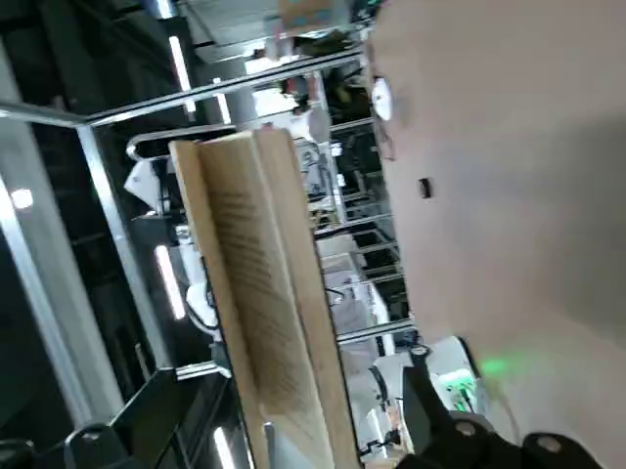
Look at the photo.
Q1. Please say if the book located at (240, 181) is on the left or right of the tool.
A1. left

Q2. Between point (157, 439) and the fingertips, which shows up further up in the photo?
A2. the fingertips

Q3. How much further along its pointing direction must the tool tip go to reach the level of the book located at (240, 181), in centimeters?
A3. 9.1

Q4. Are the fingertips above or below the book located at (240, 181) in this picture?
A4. below

